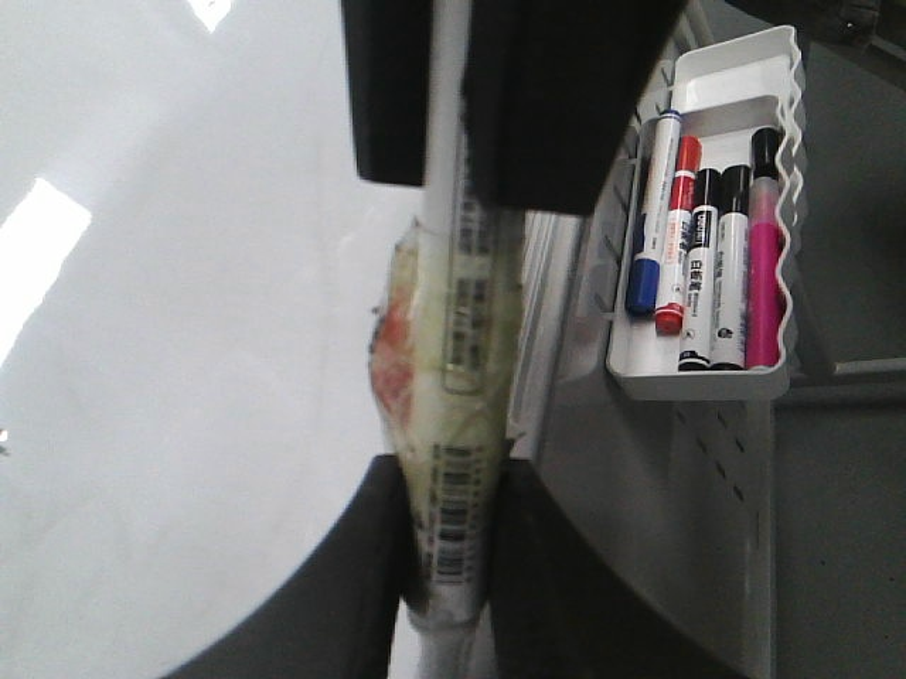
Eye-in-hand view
The sideways direction that takes the gripper away from the white tray located at (700, 385) is left.
Pushing the white tray located at (700, 385) to the barcode-labelled barrel located at (462, 426) moves it, in depth from the camera, closer
The barcode-labelled barrel located at (462, 426) lies, in relation to the white tray located at (700, 385), on the left side of it in the image.
